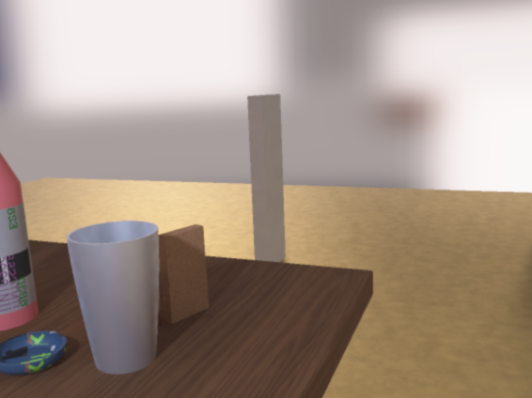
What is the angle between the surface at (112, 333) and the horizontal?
83°

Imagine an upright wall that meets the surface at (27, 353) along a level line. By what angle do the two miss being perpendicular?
1°

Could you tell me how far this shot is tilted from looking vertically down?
78°

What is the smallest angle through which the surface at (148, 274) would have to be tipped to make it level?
85°

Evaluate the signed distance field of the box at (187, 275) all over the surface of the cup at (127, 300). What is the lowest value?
32 mm

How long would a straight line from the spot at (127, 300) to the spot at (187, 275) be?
105 mm

